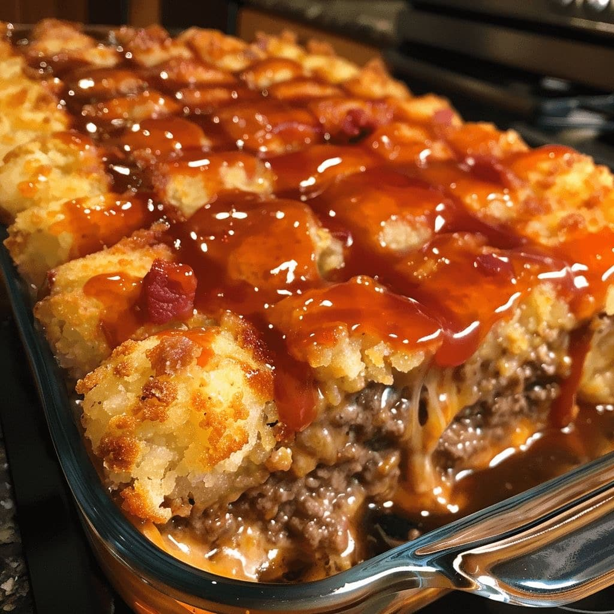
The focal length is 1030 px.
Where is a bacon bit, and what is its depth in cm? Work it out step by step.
Pixel: (168, 291)
Opposite edges: (161, 324), (174, 262)
Span in pixels = √((174 - 161)² + (324 - 262)²) = 63 px
Actual span ≈ 1.4 cm
Distance = focal length · actual span / span in pixels = 1030 · 1.4 / 63 = 22.9 cm
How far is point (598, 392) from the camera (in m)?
0.28
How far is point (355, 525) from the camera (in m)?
0.25
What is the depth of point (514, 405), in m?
0.27
